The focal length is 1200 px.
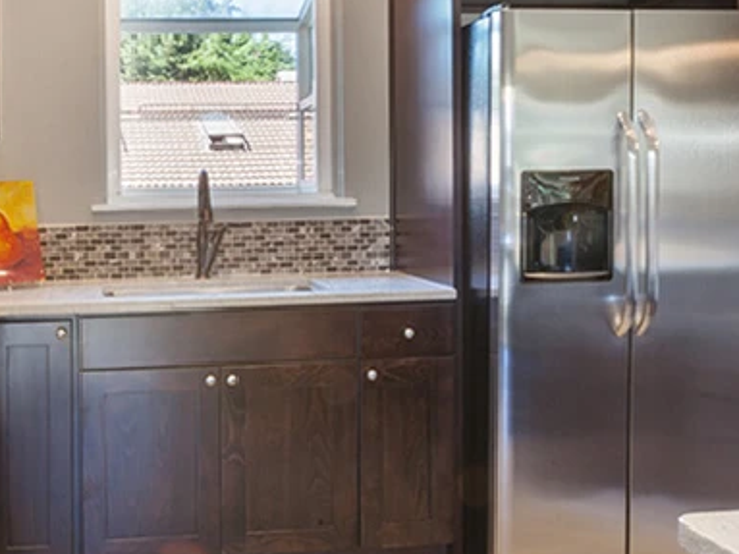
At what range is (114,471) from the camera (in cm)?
333

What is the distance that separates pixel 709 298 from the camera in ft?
10.6

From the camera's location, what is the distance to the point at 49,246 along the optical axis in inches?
155

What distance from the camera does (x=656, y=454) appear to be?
323cm

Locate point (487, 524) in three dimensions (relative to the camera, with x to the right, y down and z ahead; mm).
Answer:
(322, 676, 3267)

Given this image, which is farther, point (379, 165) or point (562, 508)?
point (379, 165)

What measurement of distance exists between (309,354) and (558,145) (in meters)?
0.90

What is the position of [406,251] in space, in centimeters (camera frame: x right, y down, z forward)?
(12, -8, 393)

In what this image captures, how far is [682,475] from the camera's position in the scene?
10.6ft

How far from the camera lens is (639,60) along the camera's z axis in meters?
3.16

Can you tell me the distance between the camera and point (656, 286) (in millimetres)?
3192

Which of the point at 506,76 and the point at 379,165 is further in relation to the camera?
the point at 379,165

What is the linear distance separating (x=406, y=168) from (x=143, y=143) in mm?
867

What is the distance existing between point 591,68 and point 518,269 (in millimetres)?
565

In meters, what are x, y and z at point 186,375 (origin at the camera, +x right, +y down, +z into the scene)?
(-0.50, 0.27, 3.34)

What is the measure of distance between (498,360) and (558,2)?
1.30m

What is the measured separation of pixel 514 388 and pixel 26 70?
189 cm

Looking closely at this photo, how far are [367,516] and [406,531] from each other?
0.40ft

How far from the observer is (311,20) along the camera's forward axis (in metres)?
4.04

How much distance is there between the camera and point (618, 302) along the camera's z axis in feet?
10.4

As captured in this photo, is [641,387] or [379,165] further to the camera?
[379,165]
